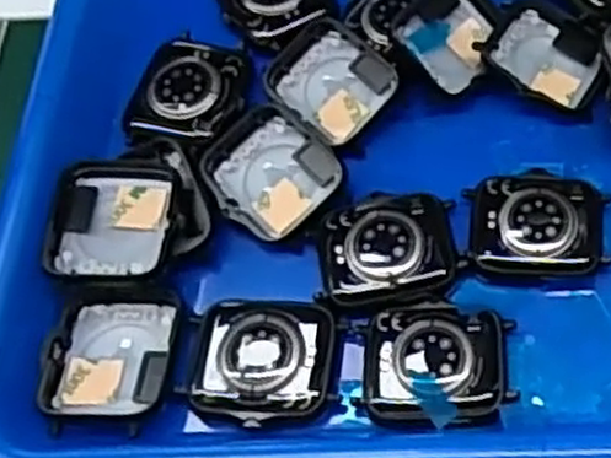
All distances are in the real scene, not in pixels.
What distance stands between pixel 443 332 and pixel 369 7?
13.1 cm

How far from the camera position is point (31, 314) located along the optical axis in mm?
298

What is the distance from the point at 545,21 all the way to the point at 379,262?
4.38 inches

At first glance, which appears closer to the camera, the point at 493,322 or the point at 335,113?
the point at 493,322

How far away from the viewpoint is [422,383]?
27.3cm

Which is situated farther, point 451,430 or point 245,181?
point 245,181

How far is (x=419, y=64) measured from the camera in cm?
31.6

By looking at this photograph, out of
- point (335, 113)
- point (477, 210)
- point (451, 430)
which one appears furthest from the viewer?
point (335, 113)

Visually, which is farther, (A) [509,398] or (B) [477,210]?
(B) [477,210]

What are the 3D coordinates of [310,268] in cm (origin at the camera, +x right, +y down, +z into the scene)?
(0.3, 1.2, 31.0)

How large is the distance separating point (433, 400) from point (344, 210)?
6.9 centimetres

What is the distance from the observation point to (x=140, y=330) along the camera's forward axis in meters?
0.304

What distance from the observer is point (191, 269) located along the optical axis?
1.012 ft

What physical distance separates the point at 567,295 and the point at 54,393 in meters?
0.155

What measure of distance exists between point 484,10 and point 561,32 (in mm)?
29

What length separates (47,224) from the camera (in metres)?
0.308

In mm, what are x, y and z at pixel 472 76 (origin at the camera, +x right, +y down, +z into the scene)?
(60, -55, 325)

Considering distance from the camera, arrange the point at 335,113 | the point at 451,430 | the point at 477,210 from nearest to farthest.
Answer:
the point at 451,430 → the point at 477,210 → the point at 335,113

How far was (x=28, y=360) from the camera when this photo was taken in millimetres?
294

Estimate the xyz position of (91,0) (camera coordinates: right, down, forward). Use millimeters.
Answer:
(-74, -83, 350)

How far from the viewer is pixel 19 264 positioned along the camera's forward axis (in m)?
0.301

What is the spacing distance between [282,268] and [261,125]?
50 mm

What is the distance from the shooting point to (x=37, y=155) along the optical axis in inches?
12.39
